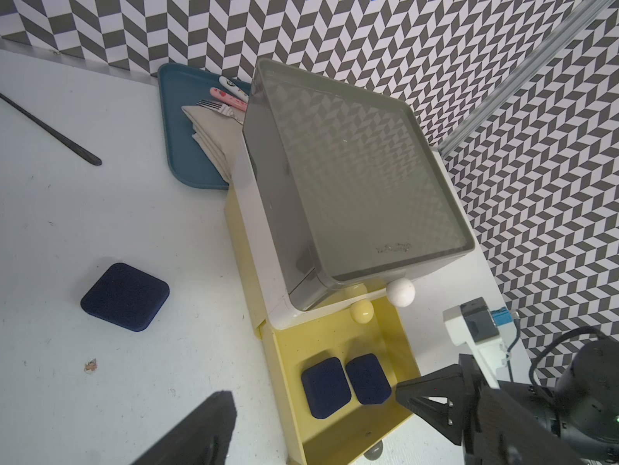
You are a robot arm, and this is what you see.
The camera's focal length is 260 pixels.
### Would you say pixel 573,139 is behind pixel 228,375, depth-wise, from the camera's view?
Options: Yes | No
Yes

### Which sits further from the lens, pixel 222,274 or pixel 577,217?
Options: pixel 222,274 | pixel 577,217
pixel 577,217

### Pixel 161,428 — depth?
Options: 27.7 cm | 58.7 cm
27.7 cm

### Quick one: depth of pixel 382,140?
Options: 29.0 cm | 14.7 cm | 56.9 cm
29.0 cm

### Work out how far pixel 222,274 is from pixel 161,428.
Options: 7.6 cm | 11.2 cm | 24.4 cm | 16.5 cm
16.5 cm

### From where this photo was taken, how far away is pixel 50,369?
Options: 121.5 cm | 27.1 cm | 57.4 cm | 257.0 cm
27.1 cm

